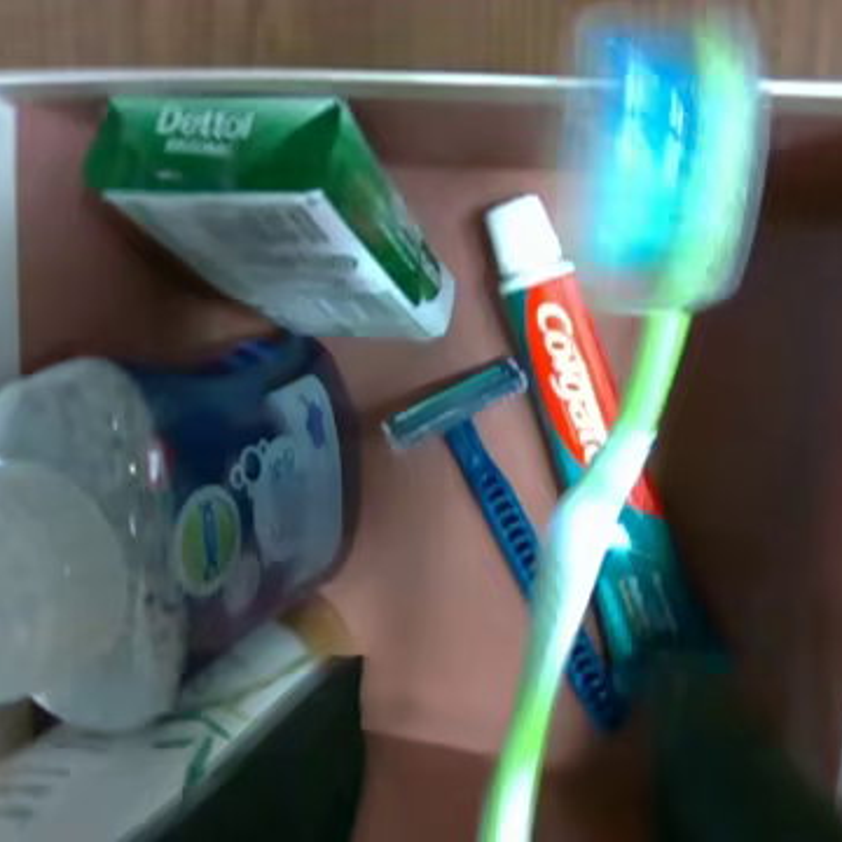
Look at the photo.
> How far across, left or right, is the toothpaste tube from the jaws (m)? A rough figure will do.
0.05 metres to the right
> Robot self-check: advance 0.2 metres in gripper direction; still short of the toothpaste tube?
No
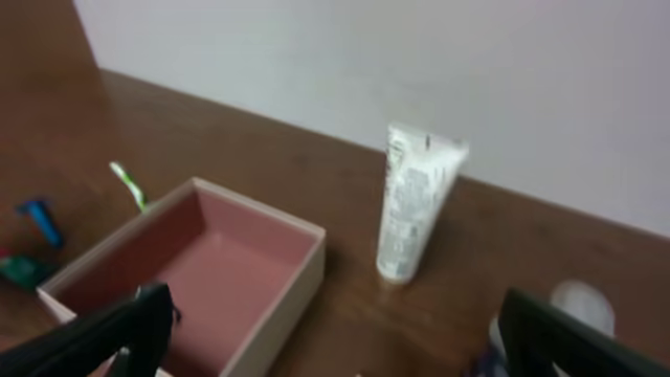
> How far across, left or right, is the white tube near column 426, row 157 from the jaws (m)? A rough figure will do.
0.09 metres to the right
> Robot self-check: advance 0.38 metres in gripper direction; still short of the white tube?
No
